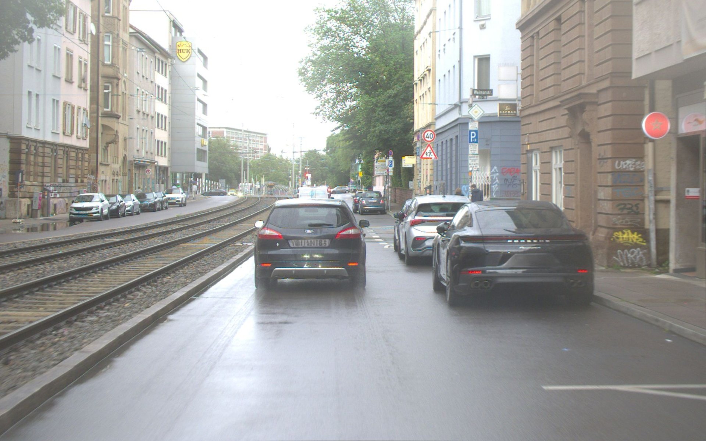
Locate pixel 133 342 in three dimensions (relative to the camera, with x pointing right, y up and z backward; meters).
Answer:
(-2.16, -1.25, -12.54)

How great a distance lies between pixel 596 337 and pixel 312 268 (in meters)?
6.67

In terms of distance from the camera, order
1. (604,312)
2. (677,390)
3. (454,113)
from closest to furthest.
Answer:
(677,390) → (604,312) → (454,113)

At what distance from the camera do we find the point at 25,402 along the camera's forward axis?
28.7ft

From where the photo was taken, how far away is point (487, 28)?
55156mm

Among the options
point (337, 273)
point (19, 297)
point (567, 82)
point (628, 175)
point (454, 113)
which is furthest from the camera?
point (454, 113)

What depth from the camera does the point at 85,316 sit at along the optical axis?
15.4 metres

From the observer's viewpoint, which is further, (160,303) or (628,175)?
(628,175)

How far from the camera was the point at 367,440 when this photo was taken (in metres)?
7.80

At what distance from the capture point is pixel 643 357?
38.6 ft

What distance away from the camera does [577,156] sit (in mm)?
31178

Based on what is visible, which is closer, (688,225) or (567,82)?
(688,225)

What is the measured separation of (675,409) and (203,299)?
10.9m

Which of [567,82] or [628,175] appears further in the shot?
[567,82]

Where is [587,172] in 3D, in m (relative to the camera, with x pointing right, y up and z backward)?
(5.53, 1.02, -29.50)

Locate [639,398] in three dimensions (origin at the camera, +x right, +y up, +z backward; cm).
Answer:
(214, -135, -935)

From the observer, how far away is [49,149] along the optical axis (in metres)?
73.2

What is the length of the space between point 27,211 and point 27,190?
1137 mm

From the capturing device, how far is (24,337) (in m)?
12.2

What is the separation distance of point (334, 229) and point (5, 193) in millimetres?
53474

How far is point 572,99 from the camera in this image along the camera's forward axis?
1244 inches

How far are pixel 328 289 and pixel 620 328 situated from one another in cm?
659

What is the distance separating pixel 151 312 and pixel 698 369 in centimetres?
681
